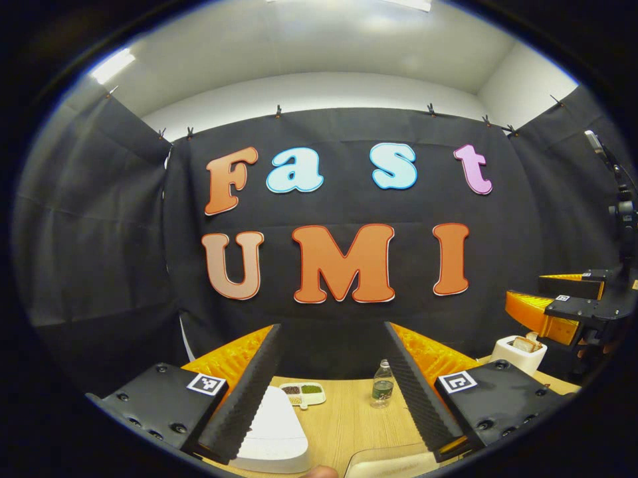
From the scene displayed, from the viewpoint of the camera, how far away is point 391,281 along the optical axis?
679 mm

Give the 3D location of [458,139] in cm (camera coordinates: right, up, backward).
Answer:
(61.4, 50.9, -69.2)

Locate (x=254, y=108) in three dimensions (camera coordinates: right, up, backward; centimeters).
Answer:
(-44.9, 101.4, -115.1)

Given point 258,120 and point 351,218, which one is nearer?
point 351,218

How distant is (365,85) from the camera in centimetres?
95.5

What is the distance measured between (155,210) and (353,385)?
1.265 metres

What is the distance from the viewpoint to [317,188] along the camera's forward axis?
31.22 inches

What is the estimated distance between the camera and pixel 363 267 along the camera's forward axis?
27.80 inches

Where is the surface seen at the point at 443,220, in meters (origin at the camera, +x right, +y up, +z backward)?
(0.437, 0.075, -0.654)

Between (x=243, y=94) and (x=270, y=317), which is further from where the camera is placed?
(x=243, y=94)

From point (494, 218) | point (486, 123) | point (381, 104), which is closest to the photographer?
point (494, 218)

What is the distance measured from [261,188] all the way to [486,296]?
39.60 inches

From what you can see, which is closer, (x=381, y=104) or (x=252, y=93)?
(x=381, y=104)

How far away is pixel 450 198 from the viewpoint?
65.8 cm

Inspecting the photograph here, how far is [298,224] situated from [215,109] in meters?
1.275

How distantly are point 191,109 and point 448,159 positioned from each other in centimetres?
189.9

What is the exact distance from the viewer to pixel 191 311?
88.2 cm

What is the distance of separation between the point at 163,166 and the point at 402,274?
137.9 centimetres

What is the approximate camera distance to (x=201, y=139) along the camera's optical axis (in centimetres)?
101.8

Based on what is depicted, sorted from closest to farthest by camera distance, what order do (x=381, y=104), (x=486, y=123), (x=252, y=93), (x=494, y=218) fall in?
(x=494, y=218) → (x=486, y=123) → (x=381, y=104) → (x=252, y=93)

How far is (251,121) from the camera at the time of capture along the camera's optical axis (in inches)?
38.11

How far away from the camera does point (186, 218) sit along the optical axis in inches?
36.56

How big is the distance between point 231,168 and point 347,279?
78.3 centimetres
